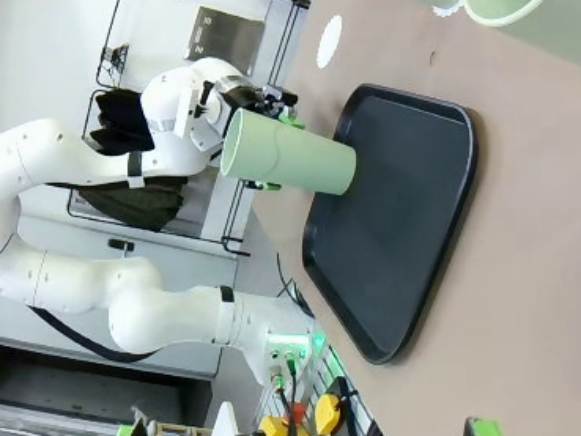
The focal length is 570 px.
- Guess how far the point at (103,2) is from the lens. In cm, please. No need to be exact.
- 389 cm
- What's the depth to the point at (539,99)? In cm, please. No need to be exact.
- 41 cm
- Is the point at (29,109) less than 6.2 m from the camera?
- yes
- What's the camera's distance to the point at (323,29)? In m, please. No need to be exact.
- 0.99 m
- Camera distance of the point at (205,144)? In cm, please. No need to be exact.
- 88 cm
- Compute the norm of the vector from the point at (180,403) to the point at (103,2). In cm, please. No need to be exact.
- 391 cm
